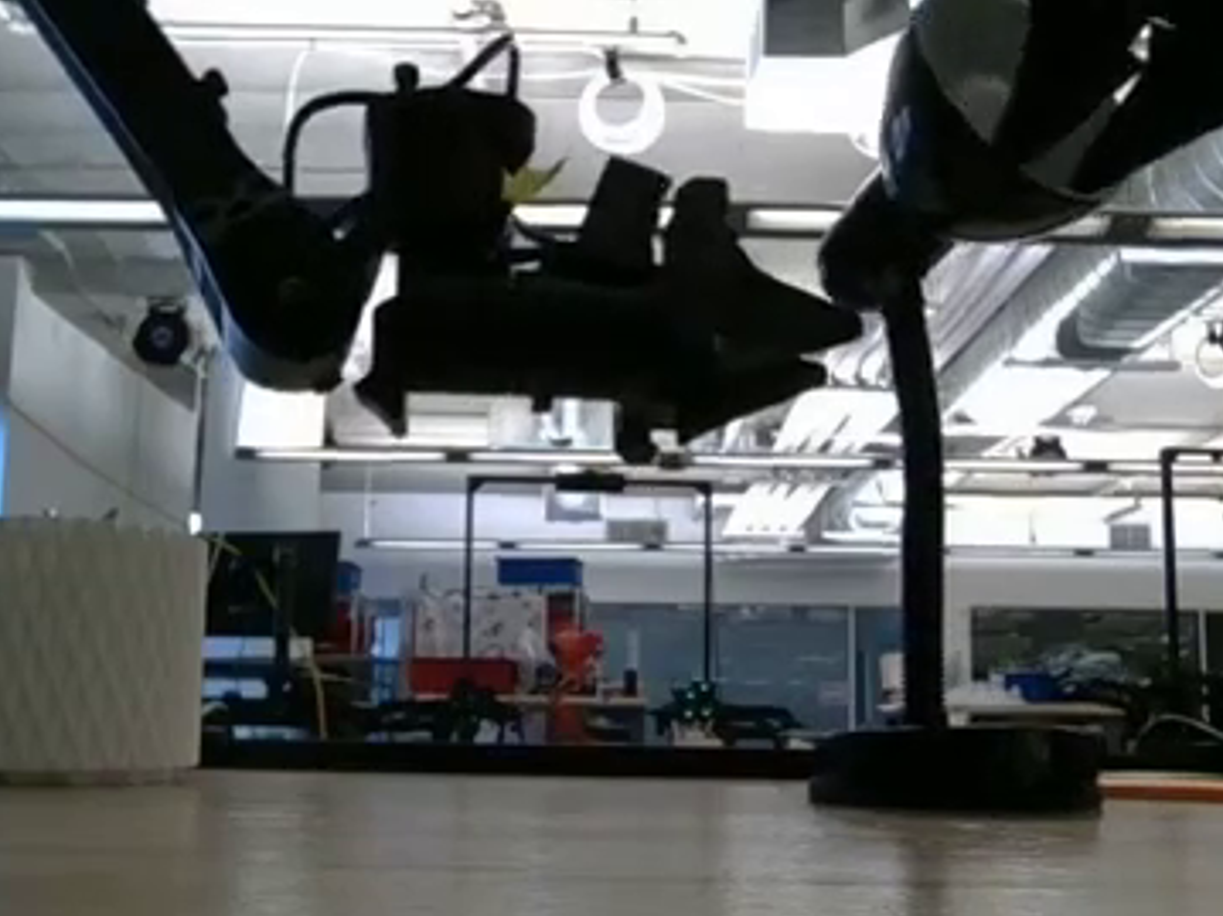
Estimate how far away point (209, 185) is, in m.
0.459
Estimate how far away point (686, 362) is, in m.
0.549
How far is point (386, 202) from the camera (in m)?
0.462
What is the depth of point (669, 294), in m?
0.424
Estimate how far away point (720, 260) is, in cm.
42.4
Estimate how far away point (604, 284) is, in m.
0.492
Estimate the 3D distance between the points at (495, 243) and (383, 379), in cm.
9.3
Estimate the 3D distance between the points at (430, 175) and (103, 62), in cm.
13.5
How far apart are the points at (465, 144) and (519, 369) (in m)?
0.100
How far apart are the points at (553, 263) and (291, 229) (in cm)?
11.2
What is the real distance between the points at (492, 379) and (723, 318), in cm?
11.6
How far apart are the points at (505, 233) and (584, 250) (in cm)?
4.2
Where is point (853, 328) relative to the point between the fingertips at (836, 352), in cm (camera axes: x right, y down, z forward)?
0.2, -0.4, -2.7
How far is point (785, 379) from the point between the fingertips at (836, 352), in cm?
3.0
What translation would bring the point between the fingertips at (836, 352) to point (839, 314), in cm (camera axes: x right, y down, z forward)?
-0.4, -1.0, -2.9
